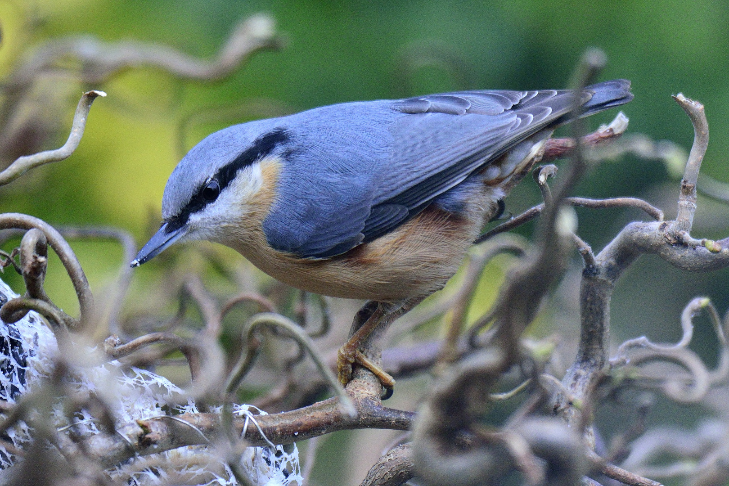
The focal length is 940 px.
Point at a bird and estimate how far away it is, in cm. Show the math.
Position in the image: (367, 192)
Edges: (137, 254), (630, 97)
Size in pixels = sqrt((630 - 137)**2 + (254 - 97)**2) = 517 px
Physical size ~ 12.8 cm
Distance from the camera = focal length * physical size / size in pixels = 940 * 12.8 / 517 = 23.3 cm
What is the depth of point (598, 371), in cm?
19.3
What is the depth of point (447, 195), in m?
0.237
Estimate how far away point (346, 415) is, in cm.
18.0
